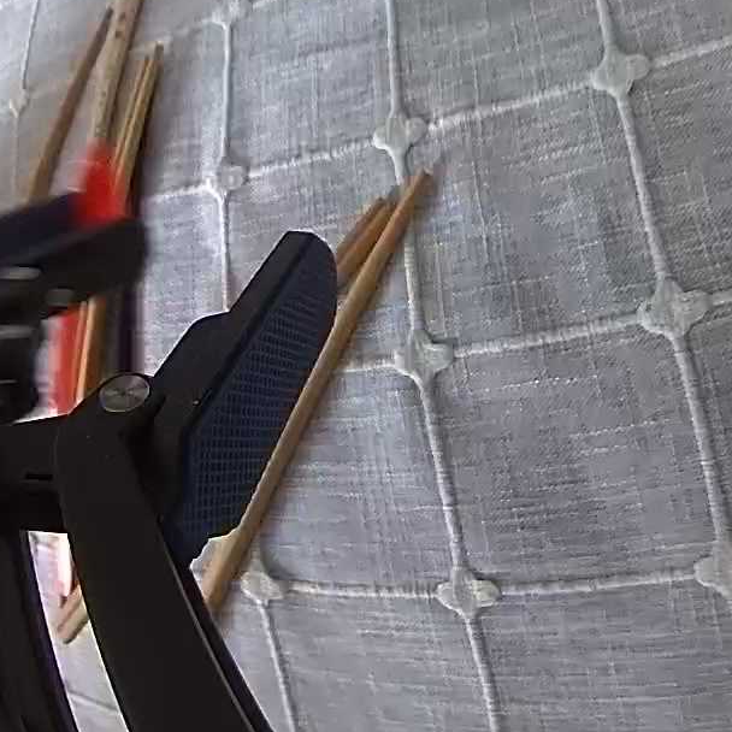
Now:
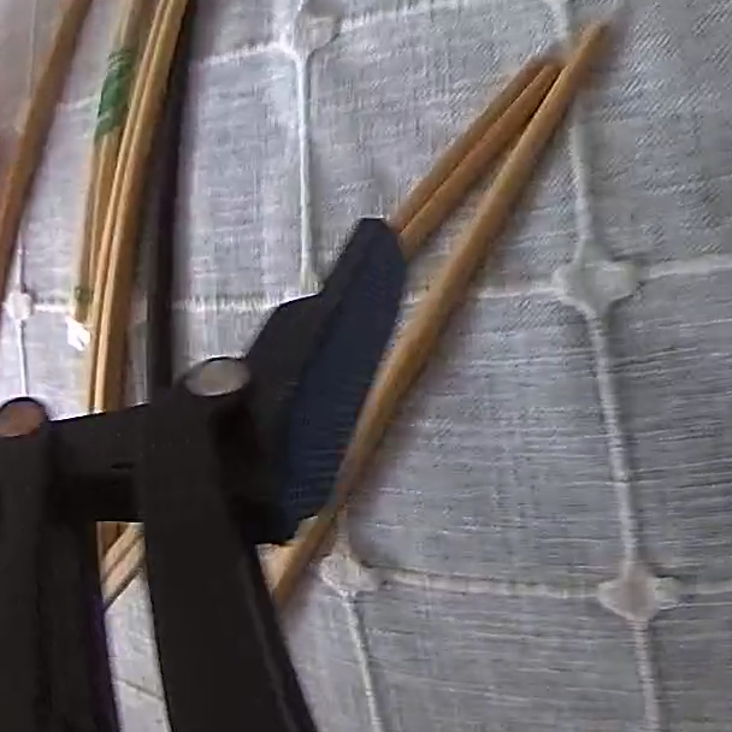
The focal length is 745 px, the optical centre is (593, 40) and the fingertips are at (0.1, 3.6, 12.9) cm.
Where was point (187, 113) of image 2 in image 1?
[140, 239]
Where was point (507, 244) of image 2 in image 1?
[362, 332]
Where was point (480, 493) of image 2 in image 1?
[352, 517]
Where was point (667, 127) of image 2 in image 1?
[471, 246]
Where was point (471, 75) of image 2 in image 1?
[339, 210]
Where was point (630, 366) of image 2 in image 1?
[447, 420]
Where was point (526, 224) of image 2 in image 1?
[375, 318]
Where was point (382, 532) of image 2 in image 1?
[284, 551]
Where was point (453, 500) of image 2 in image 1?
[333, 523]
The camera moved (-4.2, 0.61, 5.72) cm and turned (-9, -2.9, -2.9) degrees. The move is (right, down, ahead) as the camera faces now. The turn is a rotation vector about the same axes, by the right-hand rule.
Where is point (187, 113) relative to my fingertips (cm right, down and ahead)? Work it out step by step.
Same point in image 1: (140, 239)
Lens distortion: too large to triangulate
Depth by eye ≈ 19.3 cm
Right of the camera ≈ -11.8 cm
Down from the camera ≈ 2.1 cm
Offset = (right, down, depth) - fingertips = (-11.8, 2.1, 19.3) - (0.1, 3.6, 12.9) = (-11.9, -1.5, 6.4) cm
Is that point where the fingertips would close? no
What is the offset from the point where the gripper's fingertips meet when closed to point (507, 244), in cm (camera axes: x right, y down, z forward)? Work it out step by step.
Same point in image 1: (362, 332)
Lens distortion: too large to triangulate
Depth by eye ≈ 15.6 cm
Right of the camera ≈ -1.9 cm
Down from the camera ≈ 4.4 cm
Offset = (right, down, depth) - fingertips = (-1.9, 4.4, 15.6) - (0.1, 3.6, 12.9) = (-2.0, 0.8, 2.7) cm
Is that point where the fingertips would close? no
